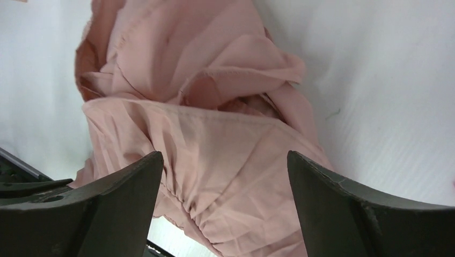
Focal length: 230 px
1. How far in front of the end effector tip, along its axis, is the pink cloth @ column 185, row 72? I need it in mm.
60
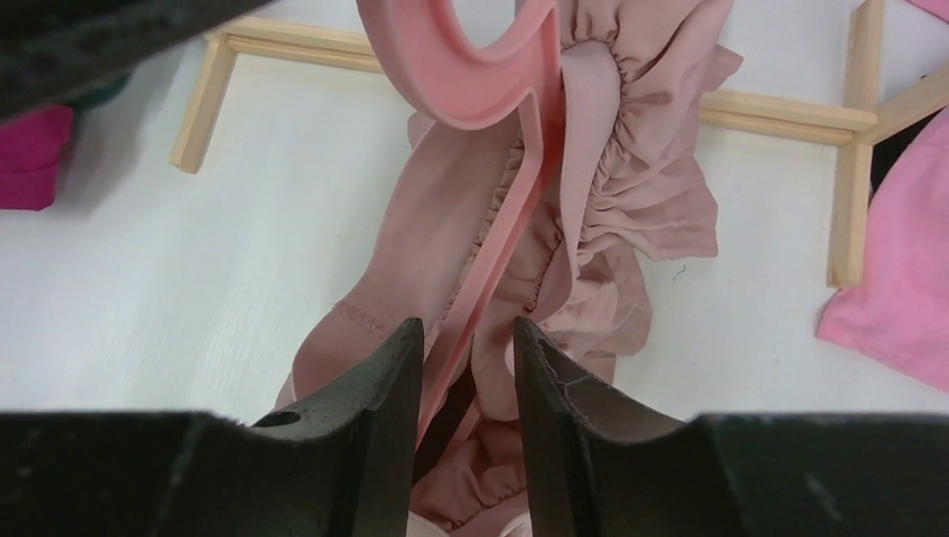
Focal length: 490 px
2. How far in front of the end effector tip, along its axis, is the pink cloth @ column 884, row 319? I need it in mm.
137
